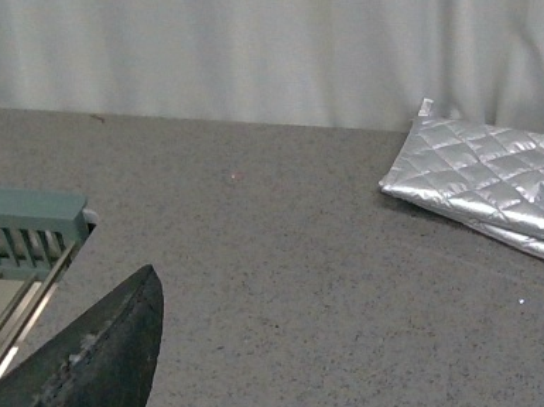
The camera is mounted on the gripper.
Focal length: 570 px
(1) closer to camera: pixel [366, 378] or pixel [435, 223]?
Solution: Pixel [366, 378].
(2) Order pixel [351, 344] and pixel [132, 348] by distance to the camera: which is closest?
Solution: Pixel [132, 348].
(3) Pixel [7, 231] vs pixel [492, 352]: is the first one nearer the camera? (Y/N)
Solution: N.
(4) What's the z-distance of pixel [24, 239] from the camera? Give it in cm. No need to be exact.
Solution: Around 53 cm.
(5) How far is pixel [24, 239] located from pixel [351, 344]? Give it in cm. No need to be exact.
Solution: Around 31 cm.
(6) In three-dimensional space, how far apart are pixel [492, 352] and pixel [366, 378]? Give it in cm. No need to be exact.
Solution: Around 9 cm.
